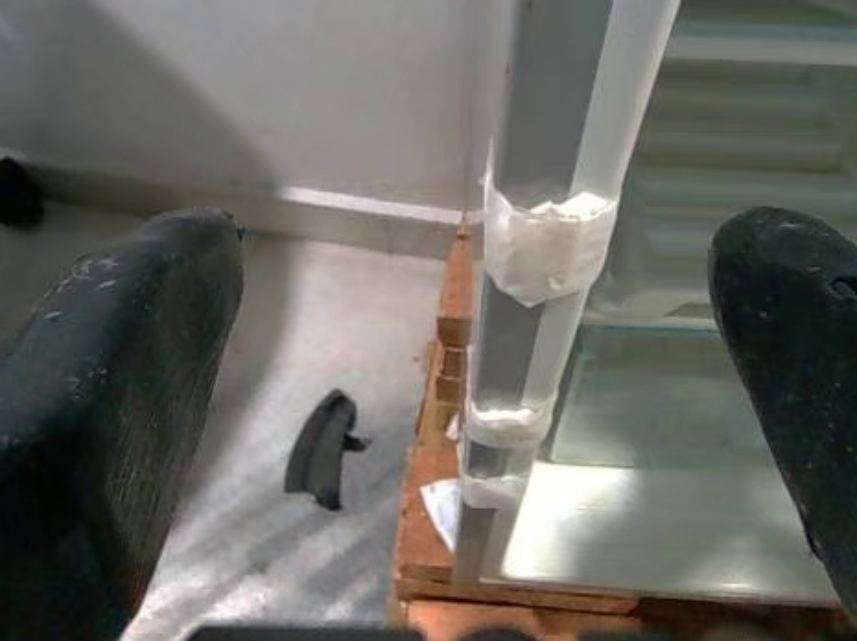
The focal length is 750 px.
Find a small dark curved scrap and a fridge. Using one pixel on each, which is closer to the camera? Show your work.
Small dark curved scrap: at (321, 444), depth ≈ 80.7 cm
Fridge: at (612, 4), depth ≈ 13.7 cm
Depths: 13.7 < 80.7
Closer to the camera: fridge
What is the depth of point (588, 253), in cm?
19.6
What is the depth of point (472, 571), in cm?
50.7
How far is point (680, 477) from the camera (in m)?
0.548
